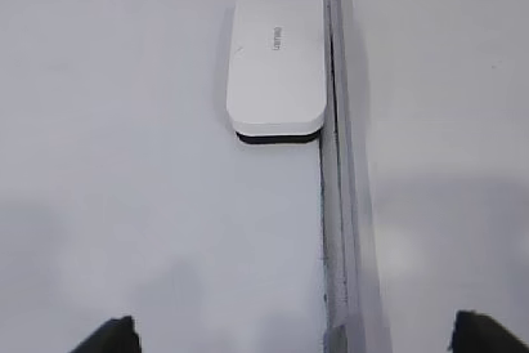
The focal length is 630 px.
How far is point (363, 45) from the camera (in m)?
0.455
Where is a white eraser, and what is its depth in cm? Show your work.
Pixel: (277, 80)
Edge pixels: (229, 66), (324, 66)
Size in pixels = 324 − 229 = 95 px
Actual size ≈ 5.9 cm
Depth = focal length × actual size / size in pixels = 630 × 5.9 / 95 = 39.1 cm
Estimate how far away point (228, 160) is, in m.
0.390
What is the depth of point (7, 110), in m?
0.420
